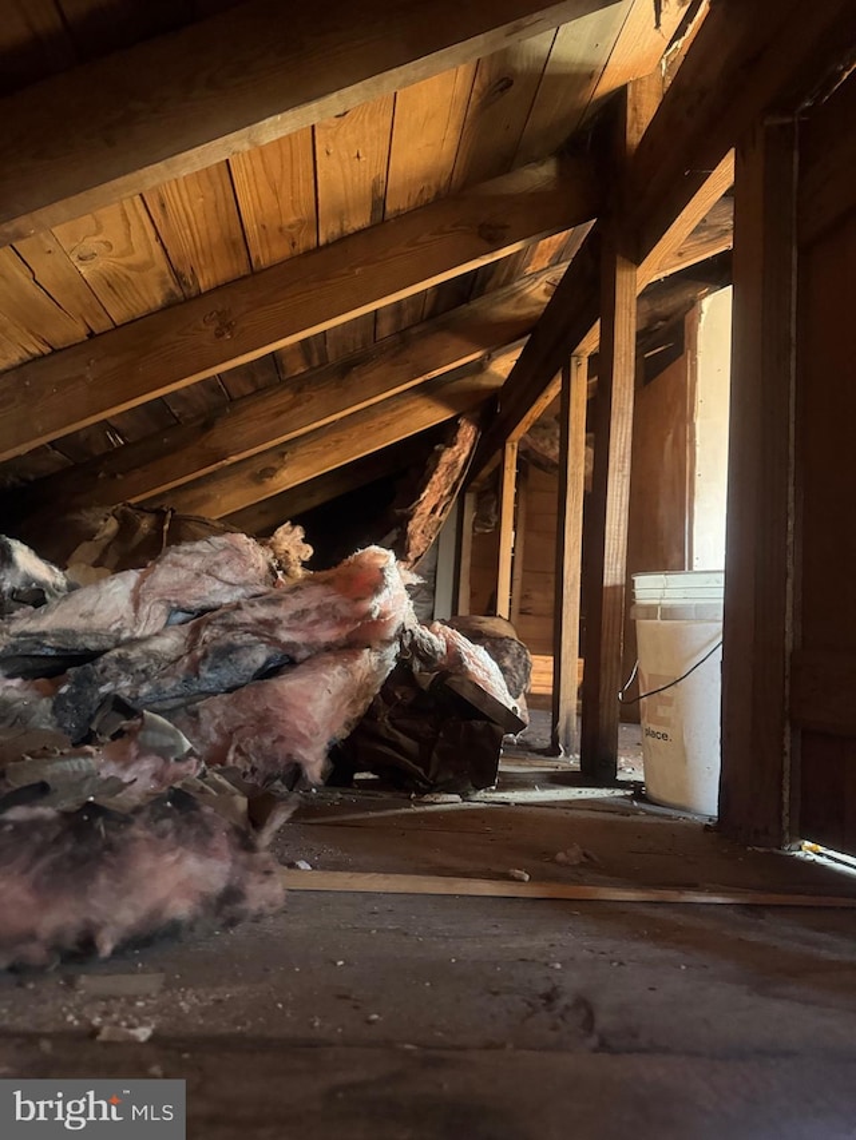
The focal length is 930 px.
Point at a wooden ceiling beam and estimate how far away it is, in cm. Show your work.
Location: (298, 404)
Edges: (18, 512), (563, 267)
Apparent size = √((563 − 18)² + (512 − 267)²) = 598 px
Actual size ≈ 145.7 cm
Distance = focal length × actual size ÷ apparent size = 930 × 145.7 ÷ 598 = 226.6 cm
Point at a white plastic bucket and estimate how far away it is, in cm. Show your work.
Location: (688, 702)
Edges: (677, 574), (685, 809)
Apparent size = √((685 − 677)² + (809 − 574)²) = 235 px
Actual size ≈ 34.4 cm
Distance = focal length × actual size ÷ apparent size = 930 × 34.4 ÷ 235 = 136.1 cm
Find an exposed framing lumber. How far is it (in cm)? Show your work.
Location: (763, 491)
Edges: (752, 843), (768, 127)
Apparent size = √((768 − 752)² + (843 − 127)²) = 716 px
Actual size ≈ 90.1 cm
Distance = focal length × actual size ÷ apparent size = 930 × 90.1 ÷ 716 = 117.0 cm
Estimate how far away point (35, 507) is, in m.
2.13
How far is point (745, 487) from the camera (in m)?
1.20
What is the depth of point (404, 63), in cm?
115.7
